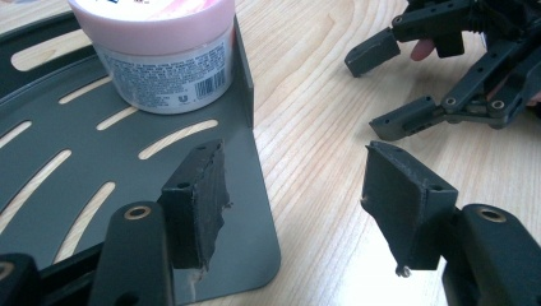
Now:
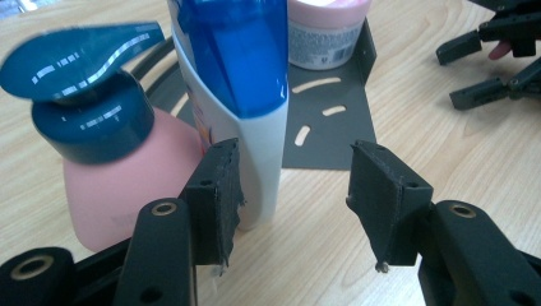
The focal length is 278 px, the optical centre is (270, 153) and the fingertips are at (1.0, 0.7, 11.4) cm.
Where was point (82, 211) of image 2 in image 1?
out of view
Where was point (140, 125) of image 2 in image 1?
out of view
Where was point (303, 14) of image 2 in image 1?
[121, 38]
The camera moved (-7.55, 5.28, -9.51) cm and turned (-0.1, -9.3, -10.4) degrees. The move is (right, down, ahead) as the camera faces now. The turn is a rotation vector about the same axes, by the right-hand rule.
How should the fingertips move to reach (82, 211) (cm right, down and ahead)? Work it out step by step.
Match in image 1: out of view, so can't triangulate
Estimated depth ≈ 11.8 cm
Right of the camera = (x - centre x) · depth / focal length = (82 - 270) · 11.8 / 278 = -8.0 cm
Down from the camera = (y - centre y) · depth / focal length = (211 - 153) · 11.8 / 278 = 2.5 cm
Offset = (right, down, depth) - fingertips = (-8.0, 2.5, 11.8) - (1.0, 0.7, 11.4) = (-9.0, 1.8, 0.4) cm
Would the fingertips close on that exact spot? no
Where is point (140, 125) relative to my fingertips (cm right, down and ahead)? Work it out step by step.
Match in image 1: out of view, so can't triangulate
Estimated depth ≈ 10.7 cm
Right of the camera = (x - centre x) · depth / focal length = (140 - 270) · 10.7 / 278 = -5.0 cm
Down from the camera = (y - centre y) · depth / focal length = (125 - 153) · 10.7 / 278 = -1.1 cm
Offset = (right, down, depth) - fingertips = (-5.0, -1.1, 10.7) - (1.0, 0.7, 11.4) = (-6.0, -1.8, -0.7) cm
Would the fingertips close on that exact spot? no
